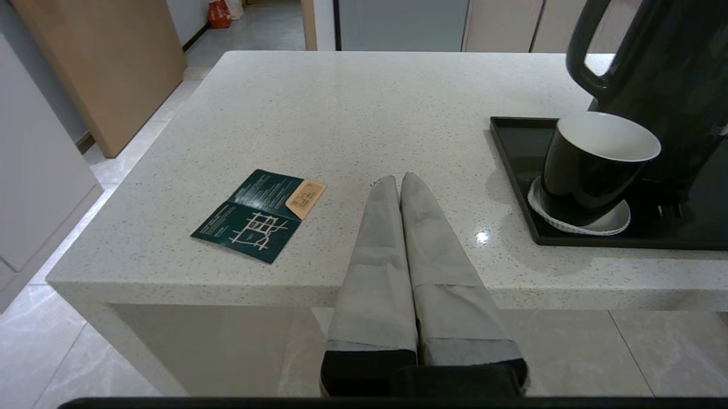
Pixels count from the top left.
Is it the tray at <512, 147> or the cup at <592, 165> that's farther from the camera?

The tray is more distant.

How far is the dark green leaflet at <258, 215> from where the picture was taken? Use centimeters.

Around 41.1 centimetres.

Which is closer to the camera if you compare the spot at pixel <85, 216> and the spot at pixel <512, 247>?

The spot at pixel <512, 247>, I think.

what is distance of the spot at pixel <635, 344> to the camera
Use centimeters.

The depth is 113.9 centimetres.

